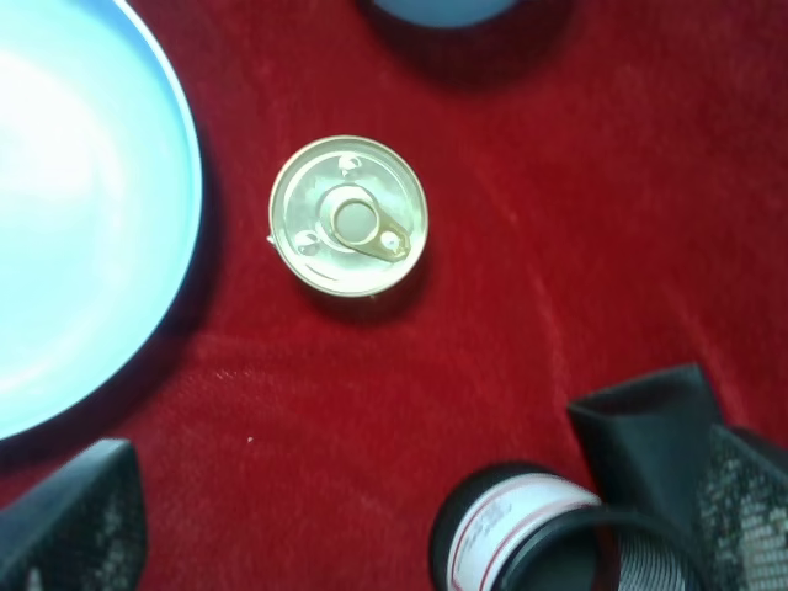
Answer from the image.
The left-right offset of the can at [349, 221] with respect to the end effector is 16 mm to the left.
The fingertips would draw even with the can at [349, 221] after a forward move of 200 mm.
